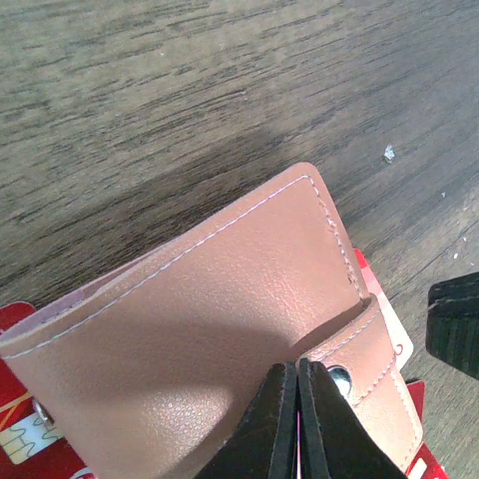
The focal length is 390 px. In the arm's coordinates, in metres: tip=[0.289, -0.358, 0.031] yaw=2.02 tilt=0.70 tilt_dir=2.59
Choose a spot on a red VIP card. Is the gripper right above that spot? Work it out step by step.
Red VIP card: pixel (15, 446)
Where the gripper would land: (254, 358)
Error right in the picture ≈ -0.057 m
Error up in the picture ≈ -0.006 m
Picture right, in the arm's axes = (cos(yaw), sin(yaw)) = (cos(2.02), sin(2.02)) = (-0.434, 0.901)
Picture up, in the arm's axes = (-sin(yaw), cos(yaw)) = (-0.901, -0.434)
Move = error right · picture right + error up · picture up = -0.057 · (-0.434, 0.901) + (-0.006) · (-0.901, -0.434) = (0.030, -0.049) m
Target = tip + move = (0.289, -0.358) + (0.030, -0.049) = (0.319, -0.407) m
Distance to move = √(0.030² + (-0.049)²) = 0.057 m
Lined up (within 0.02 m)? 0.057 ≥ 0.02, so no
